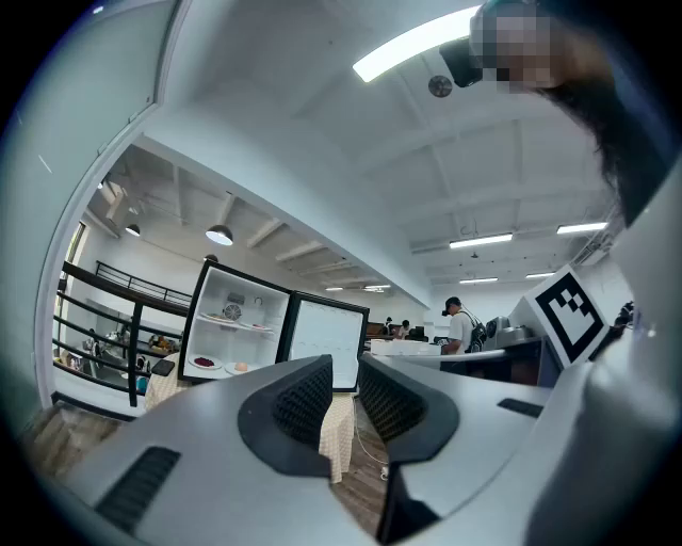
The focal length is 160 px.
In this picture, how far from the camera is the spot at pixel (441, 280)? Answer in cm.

The camera is 539.6 cm from the spot at pixel (441, 280).

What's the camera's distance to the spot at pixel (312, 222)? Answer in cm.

Approximately 193.1 cm.

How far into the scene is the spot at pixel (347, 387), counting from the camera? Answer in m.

Approximately 0.708 m.

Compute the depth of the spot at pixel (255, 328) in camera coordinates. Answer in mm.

Looks like 649 mm.

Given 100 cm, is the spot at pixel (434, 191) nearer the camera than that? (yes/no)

No

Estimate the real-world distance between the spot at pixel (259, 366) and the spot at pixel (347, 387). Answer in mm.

Straight line: 462 mm.

